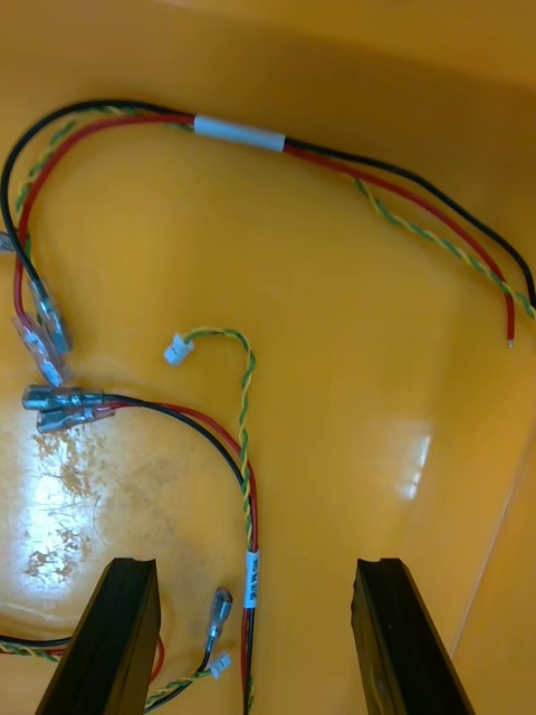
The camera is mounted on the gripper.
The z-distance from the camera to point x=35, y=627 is 155 mm.
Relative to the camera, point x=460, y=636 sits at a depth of 178 mm.
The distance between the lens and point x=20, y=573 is 149 mm.
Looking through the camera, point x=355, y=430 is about 148 mm away.
